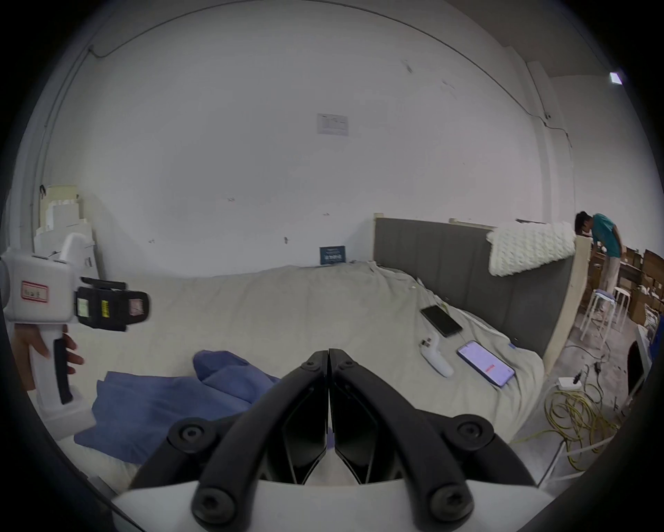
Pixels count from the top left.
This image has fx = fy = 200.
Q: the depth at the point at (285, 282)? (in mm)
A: ~953mm
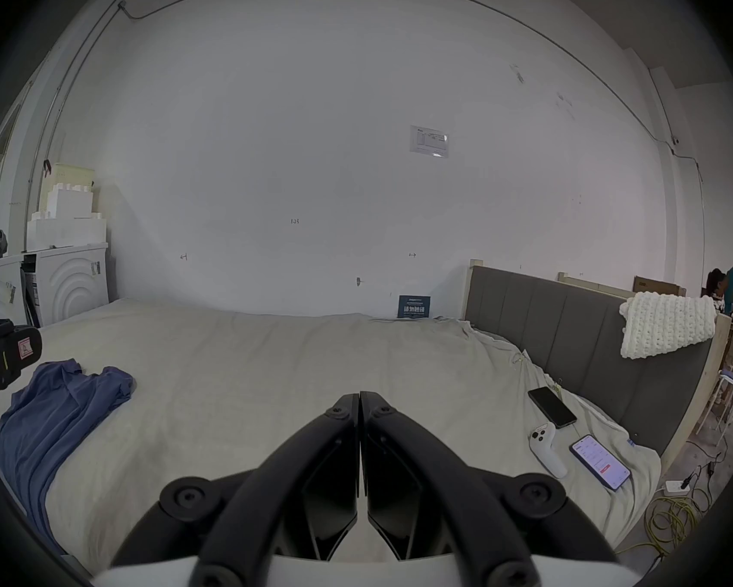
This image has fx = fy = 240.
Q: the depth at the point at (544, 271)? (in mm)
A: ~1377mm
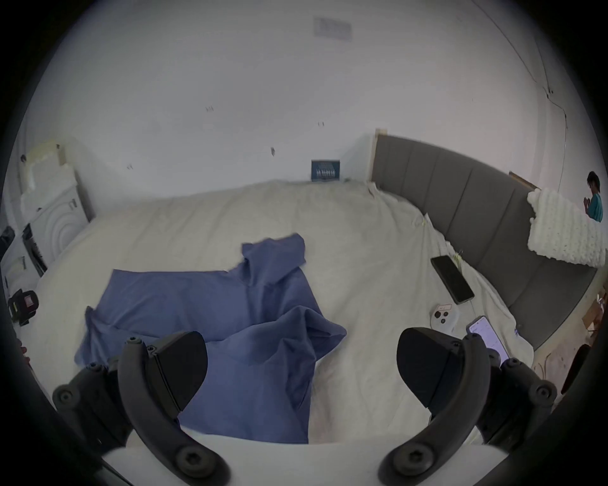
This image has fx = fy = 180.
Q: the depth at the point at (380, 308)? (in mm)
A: ~325mm
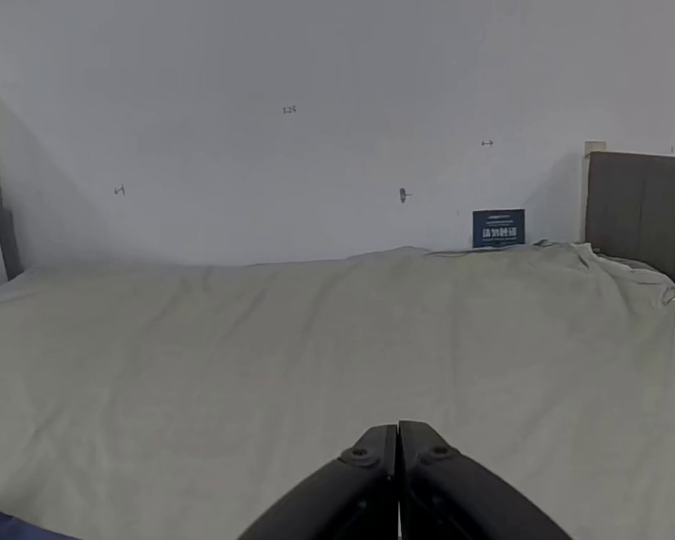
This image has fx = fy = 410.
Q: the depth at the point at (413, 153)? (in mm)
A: ~1185mm
